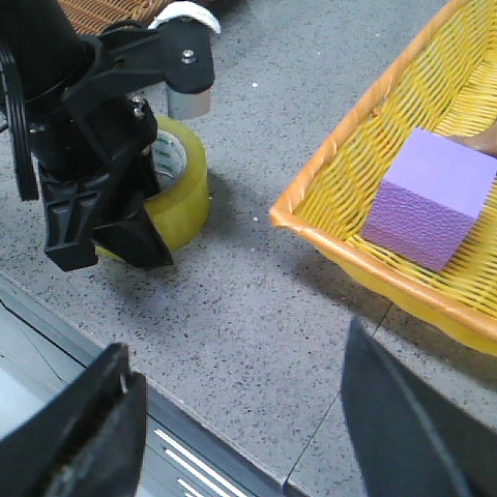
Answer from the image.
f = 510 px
Compared with the fingertips, the purple block sits off to the side by 12.3 cm right.
From the viewpoint of this photo, the purple block is 31.6 cm away.
From the lens, the yellow basket at (496,297) is about 33.9 cm away.
Along where the gripper points, the separation between its tips and the yellow tape roll is 24.0 cm.
To reach the yellow basket at (496,297), the hand has to go right.
For alignment with the yellow tape roll, the direction of travel is left.
